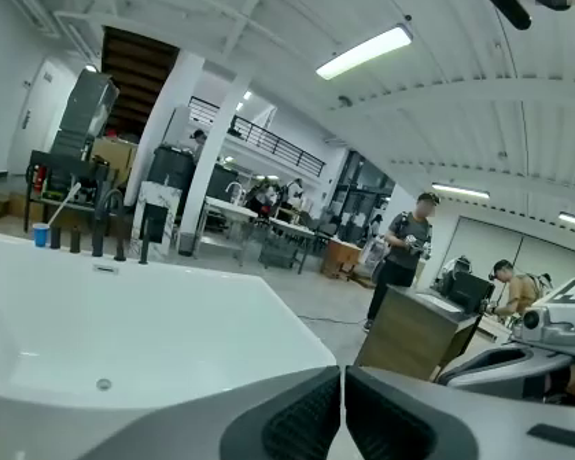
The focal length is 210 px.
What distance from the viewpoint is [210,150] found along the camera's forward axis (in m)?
2.825

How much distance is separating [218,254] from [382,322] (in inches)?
109.24

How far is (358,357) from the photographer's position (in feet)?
3.803

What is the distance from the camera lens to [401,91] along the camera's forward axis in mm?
2138

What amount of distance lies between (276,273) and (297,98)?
2.857 meters

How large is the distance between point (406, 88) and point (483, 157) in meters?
1.668

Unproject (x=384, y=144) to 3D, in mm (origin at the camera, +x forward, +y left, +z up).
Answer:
(3756, -1844, 1762)

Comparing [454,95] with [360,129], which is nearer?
[454,95]

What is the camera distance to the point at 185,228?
2862 mm

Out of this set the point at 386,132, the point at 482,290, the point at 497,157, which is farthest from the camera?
the point at 386,132

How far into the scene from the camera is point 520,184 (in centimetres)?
197.9

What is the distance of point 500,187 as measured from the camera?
2310mm

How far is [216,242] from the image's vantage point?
9.589 feet

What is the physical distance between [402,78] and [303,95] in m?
1.711

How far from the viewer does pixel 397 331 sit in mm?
980

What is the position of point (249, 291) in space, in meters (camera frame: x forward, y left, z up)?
(0.983, 0.191, -0.290)

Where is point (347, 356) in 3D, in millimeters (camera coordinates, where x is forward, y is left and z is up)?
(1552, -491, -1107)

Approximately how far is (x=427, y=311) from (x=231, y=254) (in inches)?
123.20

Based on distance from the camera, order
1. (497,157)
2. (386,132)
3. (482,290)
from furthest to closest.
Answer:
(386,132)
(497,157)
(482,290)

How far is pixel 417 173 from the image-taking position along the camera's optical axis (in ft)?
12.440

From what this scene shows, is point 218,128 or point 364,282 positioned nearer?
point 218,128

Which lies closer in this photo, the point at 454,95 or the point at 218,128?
the point at 454,95

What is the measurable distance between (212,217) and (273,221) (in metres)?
1.014
